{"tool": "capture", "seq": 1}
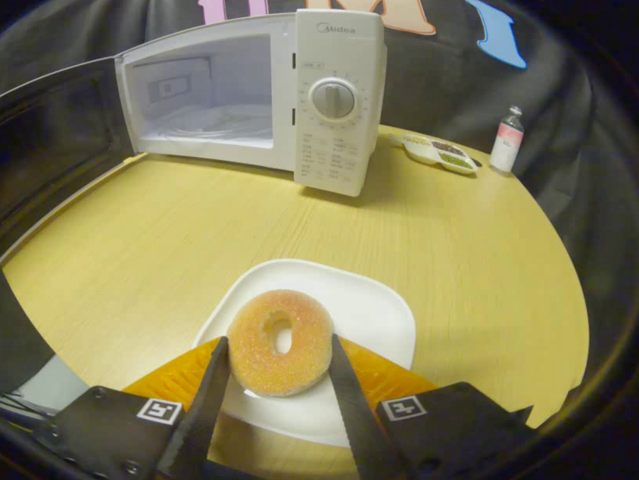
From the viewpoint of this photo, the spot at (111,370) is 11.8 cm away.
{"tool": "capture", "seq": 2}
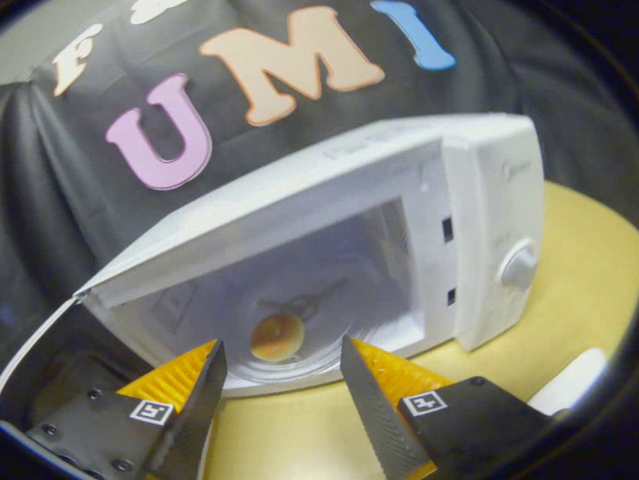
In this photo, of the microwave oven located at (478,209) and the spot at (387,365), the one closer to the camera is the spot at (387,365).
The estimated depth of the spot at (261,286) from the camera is 42.2 cm.
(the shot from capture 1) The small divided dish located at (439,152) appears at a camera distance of 47.0 cm.
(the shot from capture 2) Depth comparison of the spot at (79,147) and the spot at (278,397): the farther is the spot at (79,147).
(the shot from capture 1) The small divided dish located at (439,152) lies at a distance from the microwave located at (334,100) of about 37.2 cm.
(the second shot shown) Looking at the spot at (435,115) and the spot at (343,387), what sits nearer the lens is the spot at (343,387).
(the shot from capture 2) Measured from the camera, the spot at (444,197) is 16.2 cm away.
